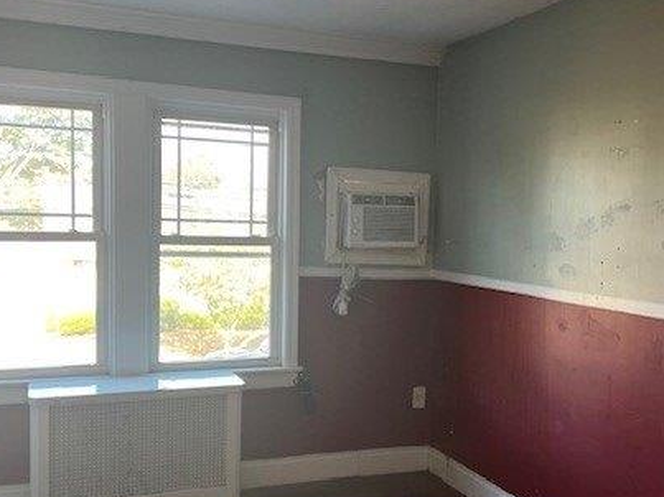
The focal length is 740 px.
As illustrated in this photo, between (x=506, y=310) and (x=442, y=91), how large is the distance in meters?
1.36

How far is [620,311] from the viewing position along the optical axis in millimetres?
2854

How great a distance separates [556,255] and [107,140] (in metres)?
2.19

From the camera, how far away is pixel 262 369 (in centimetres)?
397

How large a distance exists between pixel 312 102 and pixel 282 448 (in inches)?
73.8

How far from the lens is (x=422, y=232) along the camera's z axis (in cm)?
419

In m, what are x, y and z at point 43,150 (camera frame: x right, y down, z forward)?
(-1.36, -0.46, 3.64)

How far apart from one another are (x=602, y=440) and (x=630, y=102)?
135 cm

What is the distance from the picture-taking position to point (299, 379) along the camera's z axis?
4035 mm

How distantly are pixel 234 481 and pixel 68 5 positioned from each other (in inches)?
93.3

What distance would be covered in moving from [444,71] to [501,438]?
204cm

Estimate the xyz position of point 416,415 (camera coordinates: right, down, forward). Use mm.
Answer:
(492, 977, 4290)

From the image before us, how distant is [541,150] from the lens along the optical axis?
334 centimetres

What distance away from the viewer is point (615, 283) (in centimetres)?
288

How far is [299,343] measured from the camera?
403 centimetres

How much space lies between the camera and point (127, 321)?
3724 millimetres

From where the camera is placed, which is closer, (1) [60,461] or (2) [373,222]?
(1) [60,461]

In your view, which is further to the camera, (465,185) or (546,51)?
(465,185)

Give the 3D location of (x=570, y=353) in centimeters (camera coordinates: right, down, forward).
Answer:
(103, 45, 314)

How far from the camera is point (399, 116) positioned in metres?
4.18
